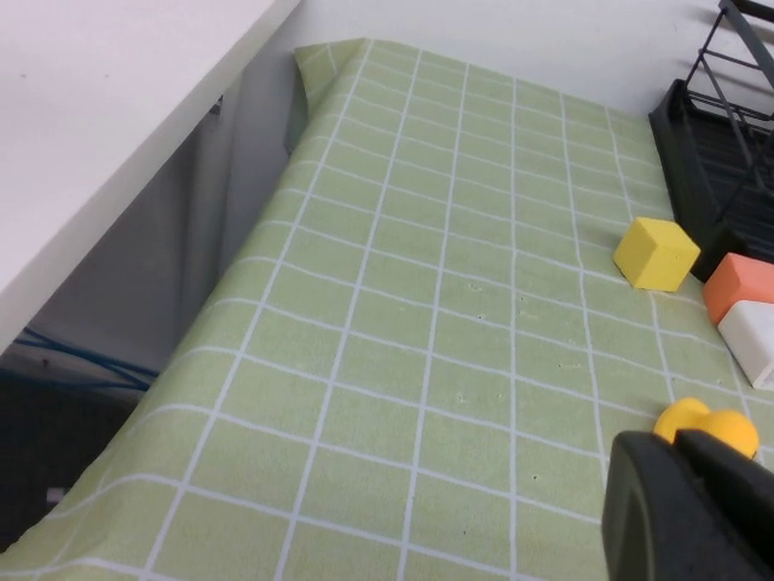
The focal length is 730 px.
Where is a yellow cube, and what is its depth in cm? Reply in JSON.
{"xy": [656, 254], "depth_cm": 48.1}
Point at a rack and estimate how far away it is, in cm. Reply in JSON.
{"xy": [712, 145], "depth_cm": 67.5}
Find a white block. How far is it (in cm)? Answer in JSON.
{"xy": [755, 338], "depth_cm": 44.8}
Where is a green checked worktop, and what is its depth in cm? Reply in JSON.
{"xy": [448, 326], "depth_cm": 42.2}
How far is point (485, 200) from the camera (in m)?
0.54
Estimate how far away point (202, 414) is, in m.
0.33
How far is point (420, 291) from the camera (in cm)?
44.1
